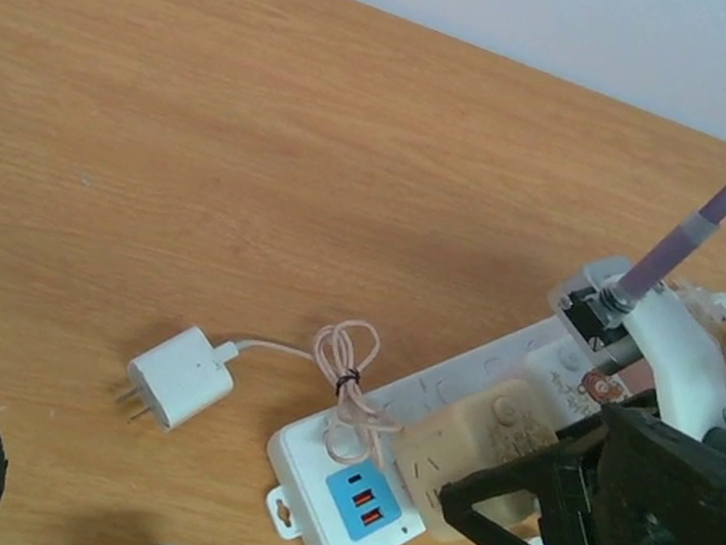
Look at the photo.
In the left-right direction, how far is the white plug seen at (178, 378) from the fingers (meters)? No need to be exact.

0.06 m to the left, approximately.

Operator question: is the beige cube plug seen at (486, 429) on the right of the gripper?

yes

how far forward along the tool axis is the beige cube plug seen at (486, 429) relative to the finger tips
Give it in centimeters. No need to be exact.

About 15 cm, forward only.

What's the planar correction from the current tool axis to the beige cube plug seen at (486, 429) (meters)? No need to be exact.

Shift 0.09 m to the right and 0.14 m down.

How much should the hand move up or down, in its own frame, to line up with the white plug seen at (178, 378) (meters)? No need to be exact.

The up/down offset of the white plug seen at (178, 378) from the tool axis, in the gripper frame, is 0.15 m down.

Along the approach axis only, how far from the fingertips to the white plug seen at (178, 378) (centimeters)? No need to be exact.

Close to 20 cm.

